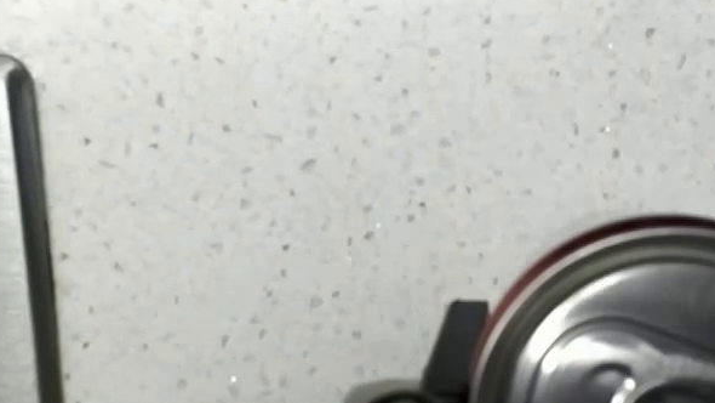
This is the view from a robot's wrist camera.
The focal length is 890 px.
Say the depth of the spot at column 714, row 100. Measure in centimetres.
21.2 centimetres.

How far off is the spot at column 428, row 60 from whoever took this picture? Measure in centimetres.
22.9 centimetres.

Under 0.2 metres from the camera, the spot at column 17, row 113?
No.

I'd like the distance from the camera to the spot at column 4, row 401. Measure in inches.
10.3 inches.

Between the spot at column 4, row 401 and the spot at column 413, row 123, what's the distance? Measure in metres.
0.140 metres.

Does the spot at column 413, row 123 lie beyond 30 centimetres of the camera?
No.

